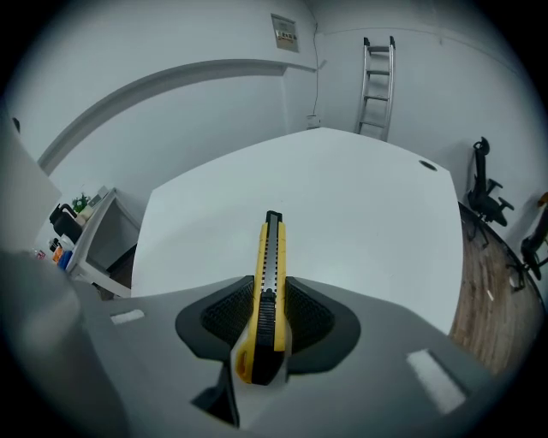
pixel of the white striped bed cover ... White striped bed cover not visible.
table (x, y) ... (360, 198)
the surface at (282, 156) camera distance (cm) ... 37
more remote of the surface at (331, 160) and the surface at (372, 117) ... surface at (372, 117)
